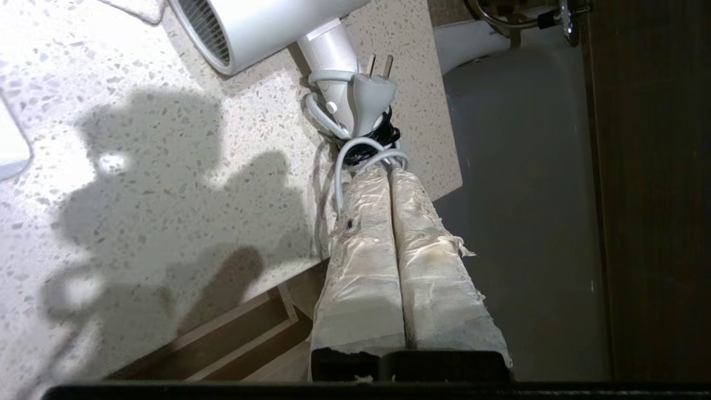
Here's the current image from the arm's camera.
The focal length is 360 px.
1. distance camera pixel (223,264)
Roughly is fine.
approximately 0.26 meters
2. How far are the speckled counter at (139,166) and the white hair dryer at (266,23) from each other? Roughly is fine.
approximately 0.12 meters
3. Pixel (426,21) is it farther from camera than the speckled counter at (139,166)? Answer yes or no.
yes
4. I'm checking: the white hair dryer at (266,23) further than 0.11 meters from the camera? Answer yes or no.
yes
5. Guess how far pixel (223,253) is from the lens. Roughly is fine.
approximately 0.26 meters
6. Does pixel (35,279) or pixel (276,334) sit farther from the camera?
pixel (276,334)
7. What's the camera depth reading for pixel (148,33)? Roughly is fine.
approximately 0.22 meters
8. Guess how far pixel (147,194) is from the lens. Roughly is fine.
approximately 0.23 meters
